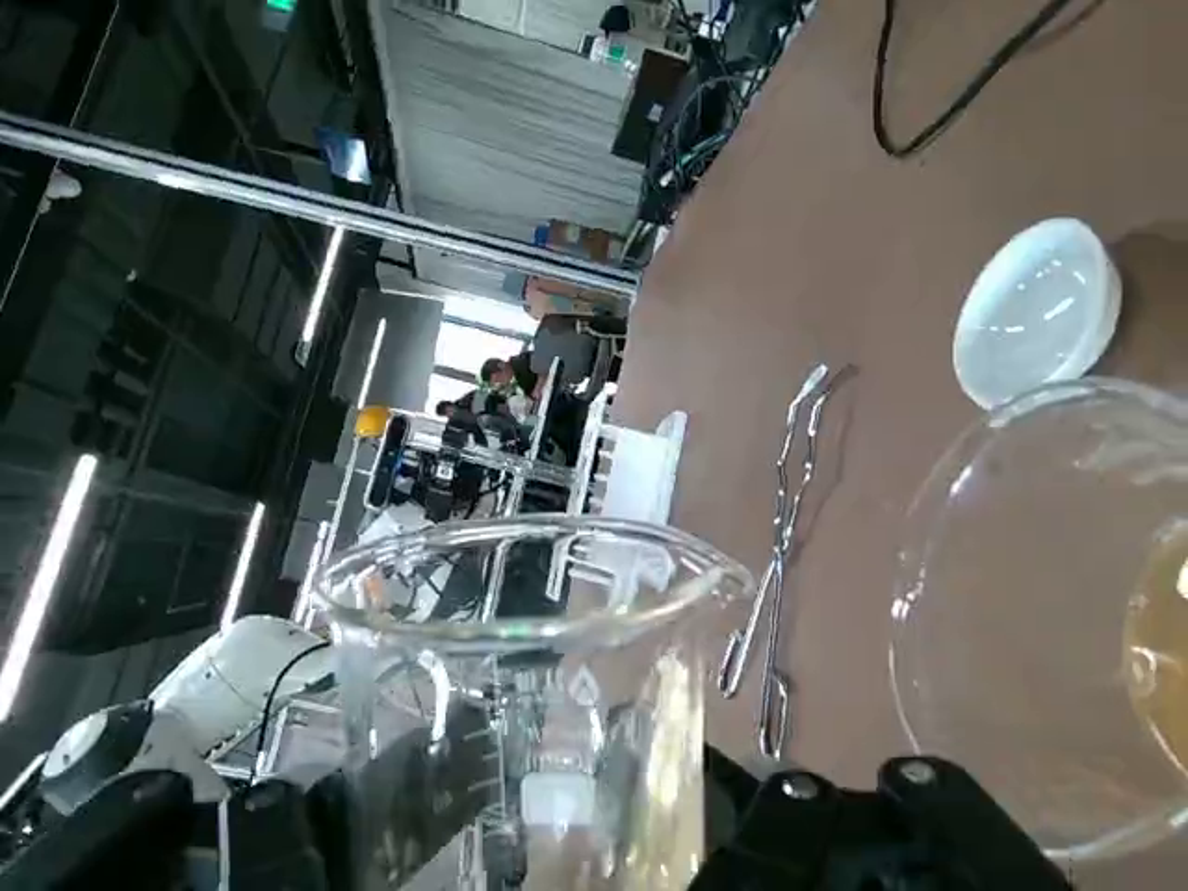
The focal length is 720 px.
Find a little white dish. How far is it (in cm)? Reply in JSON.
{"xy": [1036, 320], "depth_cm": 25.1}
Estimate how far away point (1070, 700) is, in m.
0.207
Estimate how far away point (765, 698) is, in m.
0.432
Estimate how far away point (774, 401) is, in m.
0.532
